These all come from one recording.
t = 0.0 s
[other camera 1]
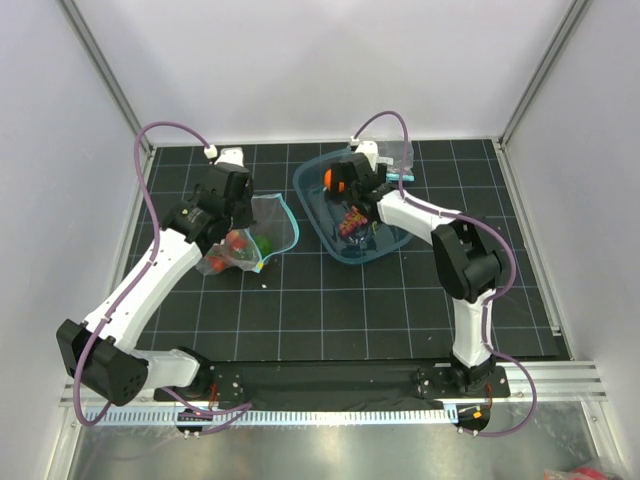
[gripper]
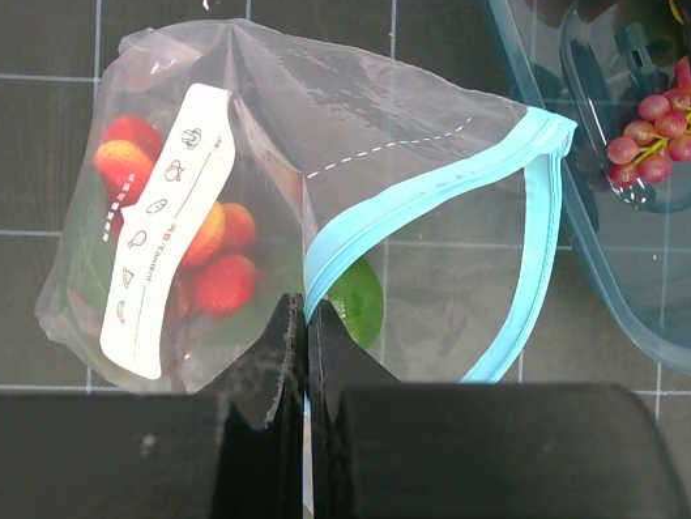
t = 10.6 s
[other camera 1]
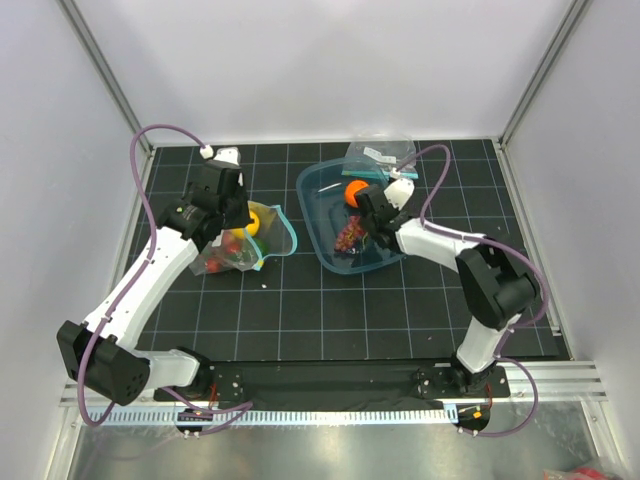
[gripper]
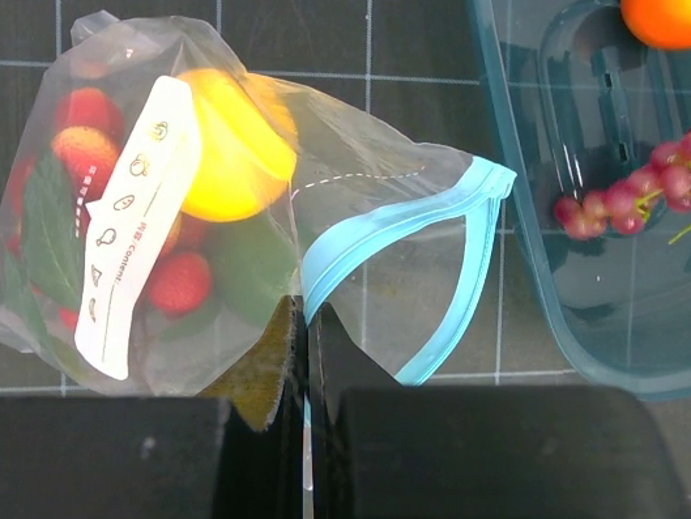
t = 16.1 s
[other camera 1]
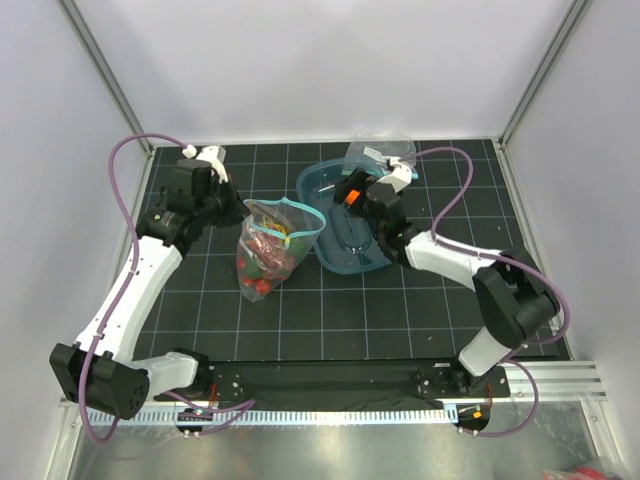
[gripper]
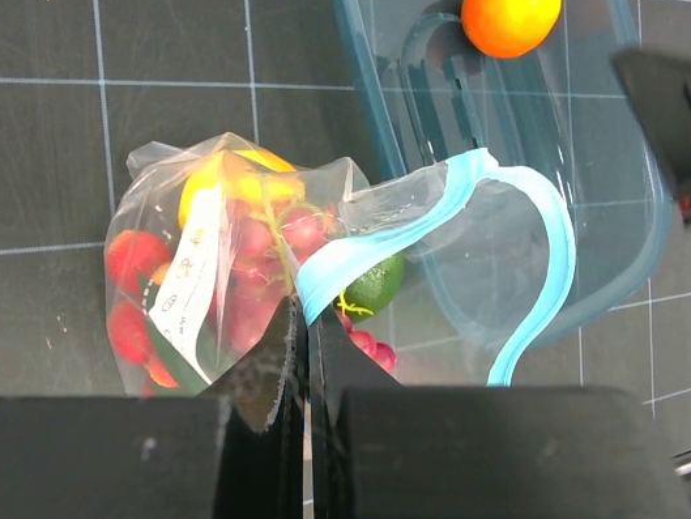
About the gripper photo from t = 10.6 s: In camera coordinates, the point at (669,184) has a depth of 32.7 centimetres.
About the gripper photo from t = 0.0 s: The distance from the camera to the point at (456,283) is 37.9 centimetres.
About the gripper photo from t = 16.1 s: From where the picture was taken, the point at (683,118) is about 24.7 centimetres away.
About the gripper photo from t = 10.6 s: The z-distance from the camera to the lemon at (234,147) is 25.0 centimetres.
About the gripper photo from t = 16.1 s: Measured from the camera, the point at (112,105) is 33.6 centimetres away.
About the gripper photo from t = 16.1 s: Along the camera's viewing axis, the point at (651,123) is 25.3 centimetres out.
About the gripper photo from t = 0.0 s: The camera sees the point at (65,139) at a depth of 34.4 centimetres.
